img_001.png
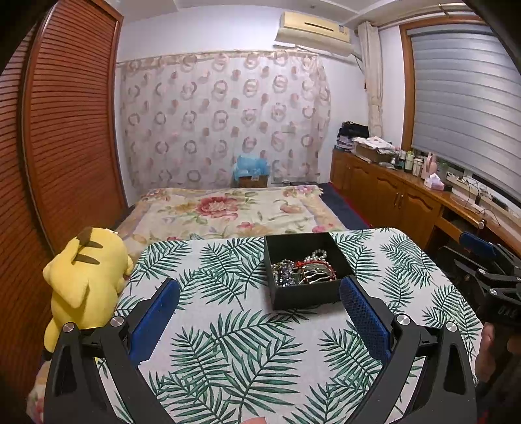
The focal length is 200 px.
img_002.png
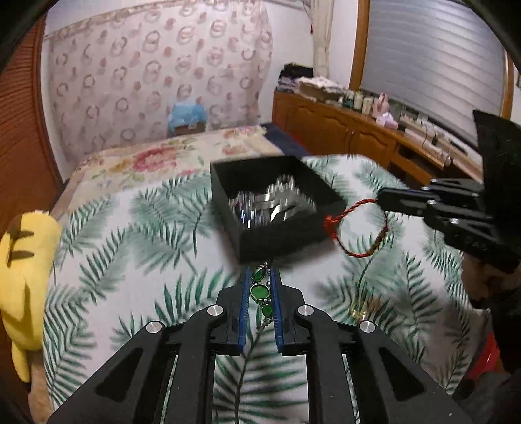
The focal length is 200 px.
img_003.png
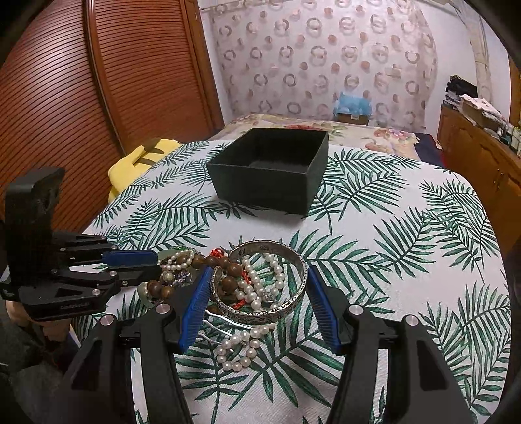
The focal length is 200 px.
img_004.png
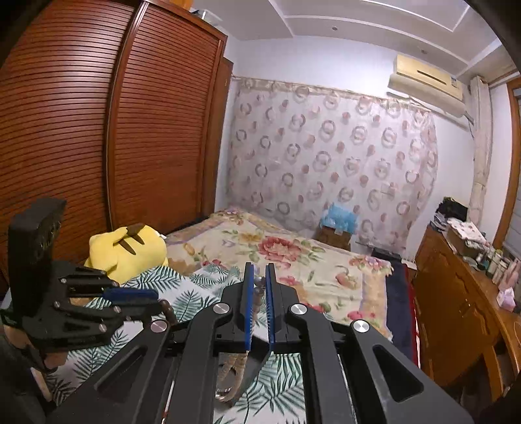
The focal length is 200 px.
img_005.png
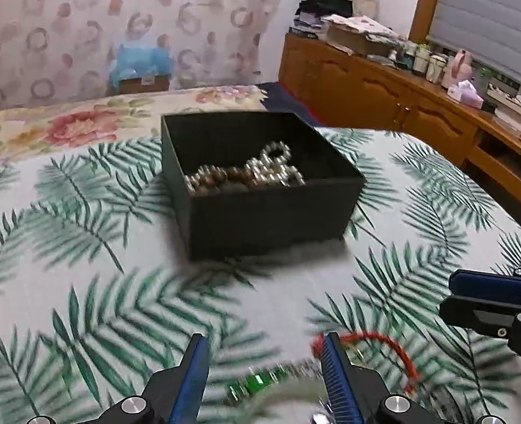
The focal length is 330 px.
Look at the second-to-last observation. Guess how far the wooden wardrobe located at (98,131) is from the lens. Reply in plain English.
As far as I can tell, the wooden wardrobe located at (98,131) is 0.62 m from the camera.

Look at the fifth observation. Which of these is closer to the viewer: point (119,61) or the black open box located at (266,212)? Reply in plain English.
From the camera's viewpoint, the closer of point (119,61) and the black open box located at (266,212) is the black open box located at (266,212).

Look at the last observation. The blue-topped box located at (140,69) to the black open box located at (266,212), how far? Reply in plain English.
As the crow flies, the blue-topped box located at (140,69) to the black open box located at (266,212) is 1.90 m.

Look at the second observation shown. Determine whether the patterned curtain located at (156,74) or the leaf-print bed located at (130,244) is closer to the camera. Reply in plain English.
Between the patterned curtain located at (156,74) and the leaf-print bed located at (130,244), the one closer to the camera is the leaf-print bed.

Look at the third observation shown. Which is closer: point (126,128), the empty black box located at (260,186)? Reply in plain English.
Weighing point (126,128) against the empty black box located at (260,186) for camera distance, the nearer is the empty black box located at (260,186).

